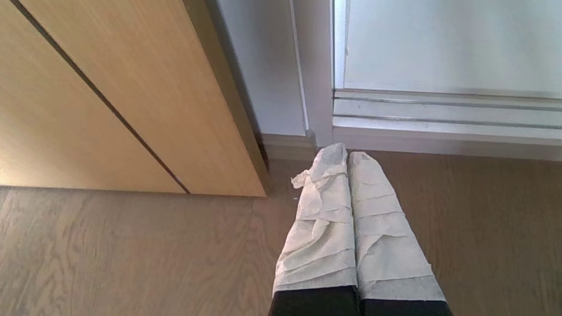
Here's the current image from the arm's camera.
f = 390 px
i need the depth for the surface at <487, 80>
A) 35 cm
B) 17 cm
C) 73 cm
C) 73 cm
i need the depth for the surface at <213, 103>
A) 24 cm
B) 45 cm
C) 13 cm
B) 45 cm
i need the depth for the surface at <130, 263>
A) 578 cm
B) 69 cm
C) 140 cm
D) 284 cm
B) 69 cm
